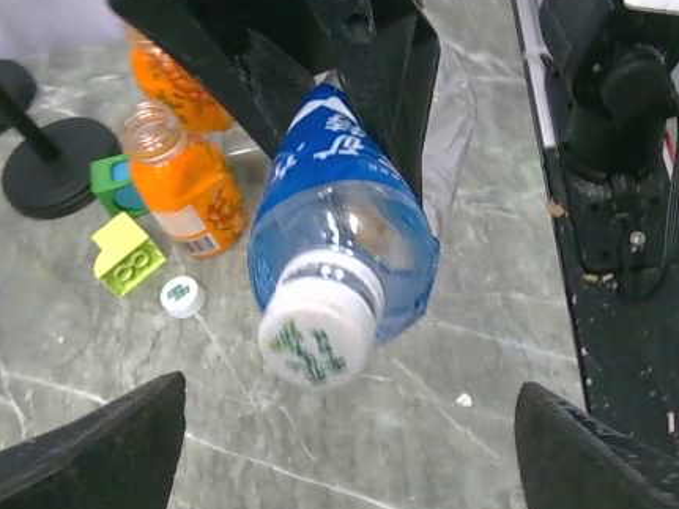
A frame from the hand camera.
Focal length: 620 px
<question>In a top-to-bottom list of what's in the photo, would the orange bottle at [161, 78] be placed ahead of the white cap at [181, 298]?
(A) yes (B) no</question>
<answer>(A) yes</answer>
<question>For someone behind the camera facing the same way, is the white cap at [181, 298] on their right-hand side?
(A) yes (B) no</question>
<answer>(B) no</answer>
<question>In the camera's view, shifting the gripper which way, left or right, would narrow the sideways gap to the orange bottle at [161, 78]?
(A) left (B) right</question>
<answer>(A) left</answer>
